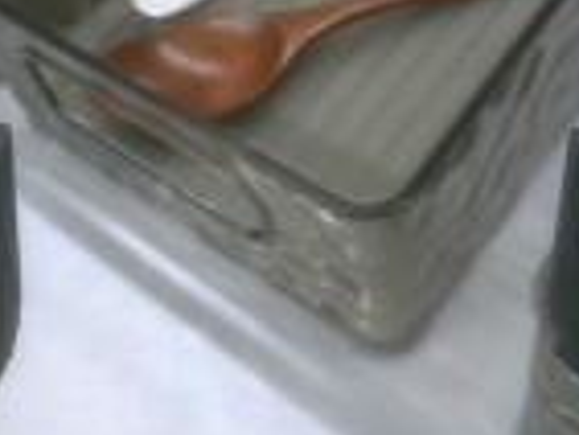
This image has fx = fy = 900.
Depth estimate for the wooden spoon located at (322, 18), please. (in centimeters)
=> 28.2 centimeters
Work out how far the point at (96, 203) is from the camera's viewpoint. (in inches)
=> 10.9 inches
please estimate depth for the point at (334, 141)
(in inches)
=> 10.8 inches
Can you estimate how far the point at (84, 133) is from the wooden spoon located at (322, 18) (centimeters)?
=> 8.4 centimeters
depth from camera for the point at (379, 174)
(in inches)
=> 10.5 inches
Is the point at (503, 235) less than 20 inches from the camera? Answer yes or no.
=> Yes
